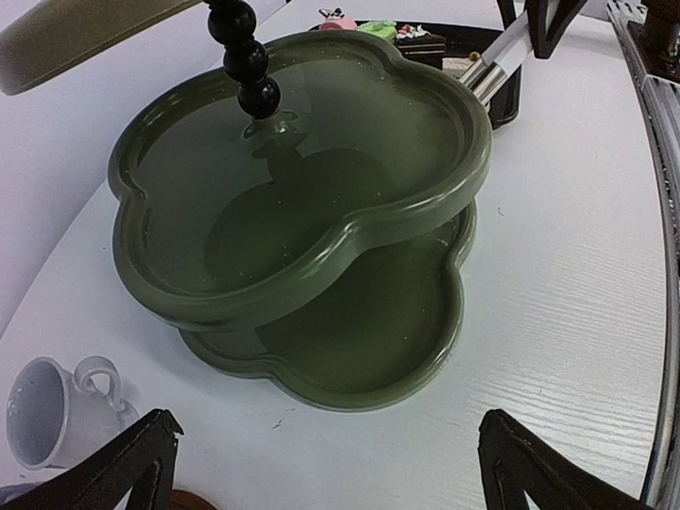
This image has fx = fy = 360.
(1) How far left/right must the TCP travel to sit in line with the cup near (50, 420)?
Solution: Left 233 millimeters
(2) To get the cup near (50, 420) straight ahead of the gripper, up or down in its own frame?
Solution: Down
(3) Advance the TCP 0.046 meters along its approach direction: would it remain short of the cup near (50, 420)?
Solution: Yes
